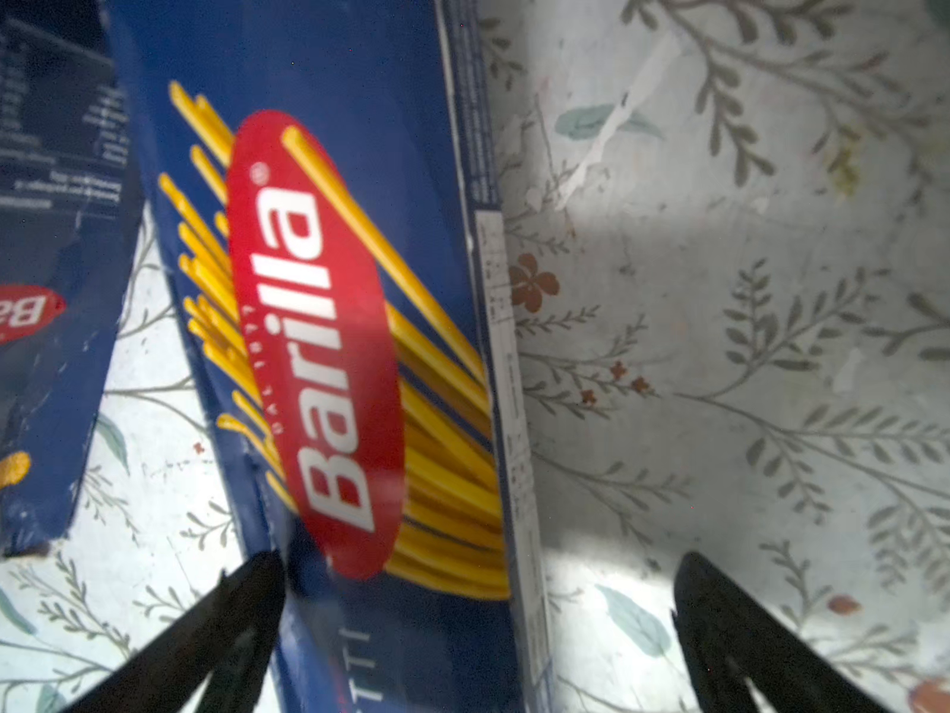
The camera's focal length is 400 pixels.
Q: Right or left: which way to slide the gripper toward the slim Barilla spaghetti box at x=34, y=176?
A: Confirmed: left.
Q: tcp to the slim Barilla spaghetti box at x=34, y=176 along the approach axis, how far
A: Something like 4 cm.
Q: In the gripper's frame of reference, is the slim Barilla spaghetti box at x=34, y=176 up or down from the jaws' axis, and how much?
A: You'd move 8 cm up.
